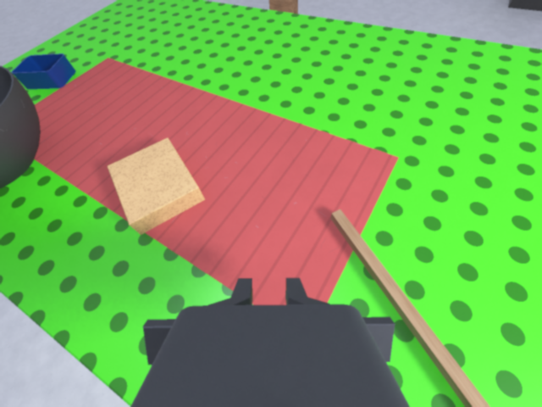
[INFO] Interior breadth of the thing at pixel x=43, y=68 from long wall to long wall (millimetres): 47 mm
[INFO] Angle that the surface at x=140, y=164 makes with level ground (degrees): 0°
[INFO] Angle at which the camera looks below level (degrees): 57°
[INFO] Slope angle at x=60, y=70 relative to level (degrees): 90°
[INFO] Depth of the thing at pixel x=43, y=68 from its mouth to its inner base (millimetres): 25 mm
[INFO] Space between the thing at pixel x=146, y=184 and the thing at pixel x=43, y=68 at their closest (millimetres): 248 mm
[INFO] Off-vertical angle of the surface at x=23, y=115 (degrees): 10°
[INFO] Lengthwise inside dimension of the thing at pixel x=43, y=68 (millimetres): 63 mm
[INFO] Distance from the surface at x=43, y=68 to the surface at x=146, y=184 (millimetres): 375 mm
